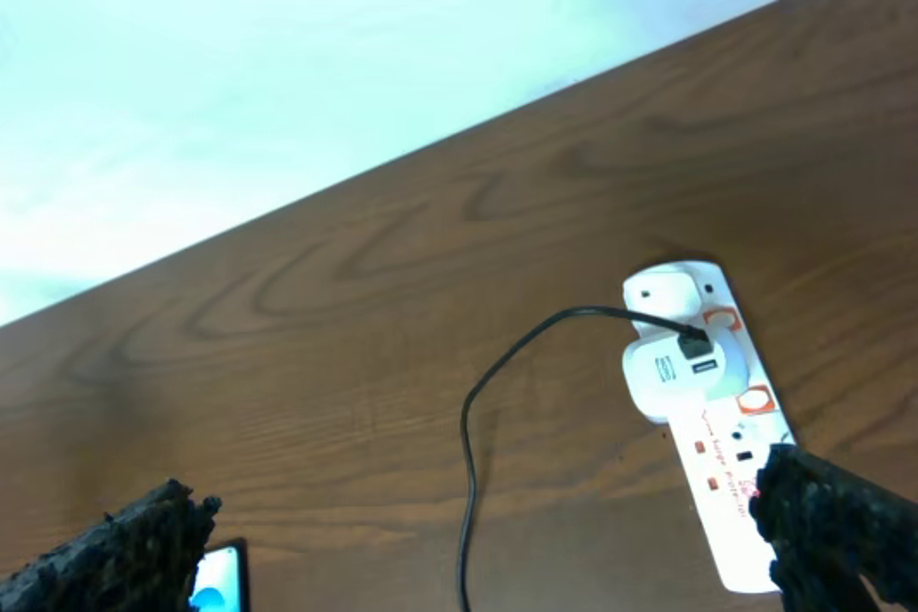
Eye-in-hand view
**Question:** Is the white power strip positioned to the left or right of the gripper in this frame?
**Answer:** right

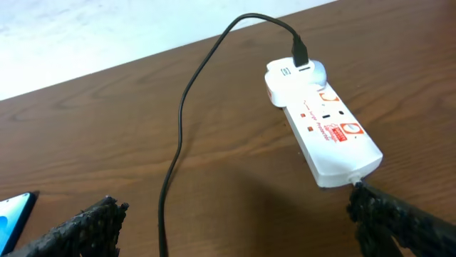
**Question:** Is the white power strip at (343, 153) positioned to the left or right of the gripper in this frame?
**Answer:** right

